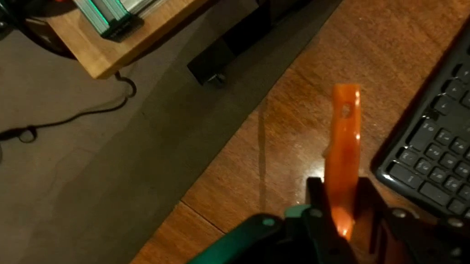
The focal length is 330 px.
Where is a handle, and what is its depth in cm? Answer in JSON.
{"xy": [344, 136], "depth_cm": 14.8}
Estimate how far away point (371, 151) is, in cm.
38.1
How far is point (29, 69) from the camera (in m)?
1.09
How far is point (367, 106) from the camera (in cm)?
37.0
